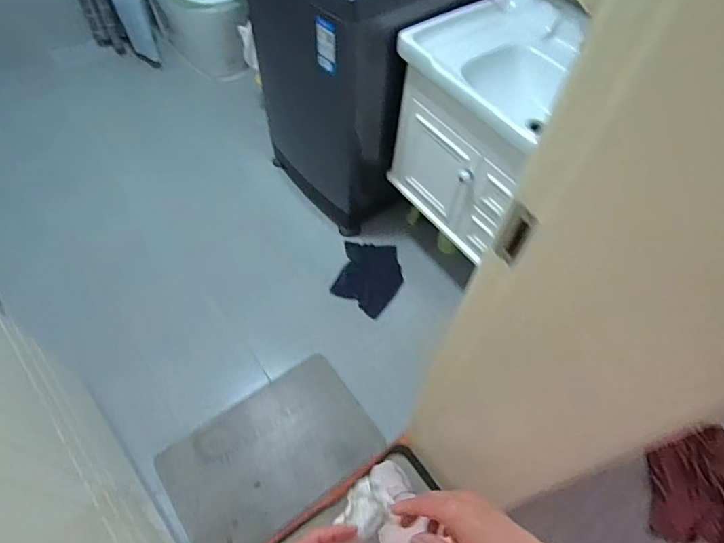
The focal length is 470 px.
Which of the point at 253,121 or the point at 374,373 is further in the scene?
the point at 253,121

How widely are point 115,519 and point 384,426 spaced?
30.71 inches

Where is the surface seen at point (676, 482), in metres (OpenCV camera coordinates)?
(0.932, 0.626, 1.369)

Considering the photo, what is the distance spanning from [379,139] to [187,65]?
4.835 ft

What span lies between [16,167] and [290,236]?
4.059 ft

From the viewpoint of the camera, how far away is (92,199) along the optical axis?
6.704 ft

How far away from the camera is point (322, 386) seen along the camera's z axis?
150.6 cm

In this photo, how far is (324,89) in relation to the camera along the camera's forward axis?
1.507 meters

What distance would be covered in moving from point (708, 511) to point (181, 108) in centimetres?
264.7

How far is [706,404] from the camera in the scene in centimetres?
143.1

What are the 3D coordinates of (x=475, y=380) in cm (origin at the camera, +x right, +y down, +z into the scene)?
(39.2, 37.8, 160.9)

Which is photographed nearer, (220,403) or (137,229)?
(220,403)

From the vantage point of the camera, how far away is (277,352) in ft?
5.263

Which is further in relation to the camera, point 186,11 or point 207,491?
point 186,11

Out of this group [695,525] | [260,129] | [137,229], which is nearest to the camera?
[695,525]

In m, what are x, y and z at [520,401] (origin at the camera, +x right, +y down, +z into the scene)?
(0.525, 0.431, 1.534)

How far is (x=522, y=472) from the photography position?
1497mm

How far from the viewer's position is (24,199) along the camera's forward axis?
1.958 metres

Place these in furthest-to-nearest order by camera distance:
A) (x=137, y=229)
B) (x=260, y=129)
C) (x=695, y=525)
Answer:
(x=260, y=129), (x=137, y=229), (x=695, y=525)

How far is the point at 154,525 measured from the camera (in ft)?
4.074

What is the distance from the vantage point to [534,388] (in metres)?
1.564

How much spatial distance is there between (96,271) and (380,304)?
1087 millimetres

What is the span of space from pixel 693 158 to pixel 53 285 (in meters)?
2.211
